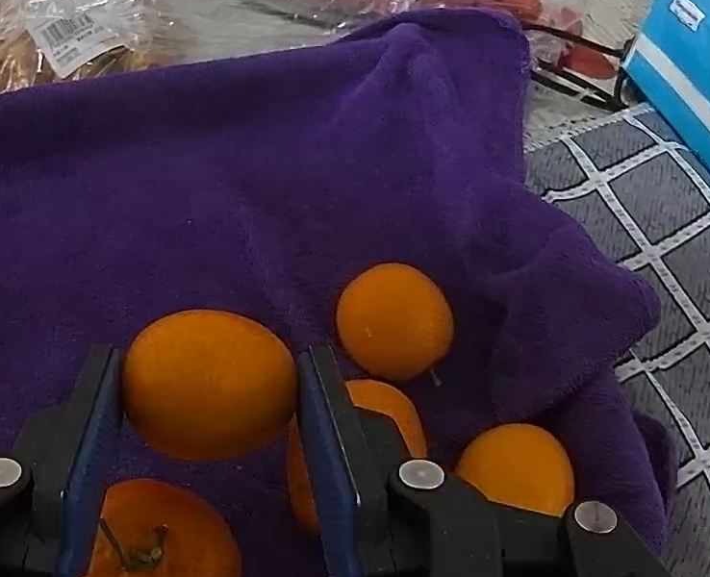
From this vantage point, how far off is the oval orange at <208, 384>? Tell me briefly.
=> Its depth is about 4.2 inches.
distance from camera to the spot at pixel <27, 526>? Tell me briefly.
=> Looks like 2.6 inches.
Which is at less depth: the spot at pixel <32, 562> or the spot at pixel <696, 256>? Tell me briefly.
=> The spot at pixel <32, 562> sits closer.
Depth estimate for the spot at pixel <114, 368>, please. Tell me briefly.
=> Looks like 4.1 inches.
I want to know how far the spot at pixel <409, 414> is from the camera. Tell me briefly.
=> It's about 5.3 inches away.
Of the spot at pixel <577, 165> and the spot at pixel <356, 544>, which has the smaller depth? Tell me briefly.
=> The spot at pixel <356, 544>, it seems.
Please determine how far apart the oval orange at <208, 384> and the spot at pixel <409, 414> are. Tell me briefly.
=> 2.0 inches or so.
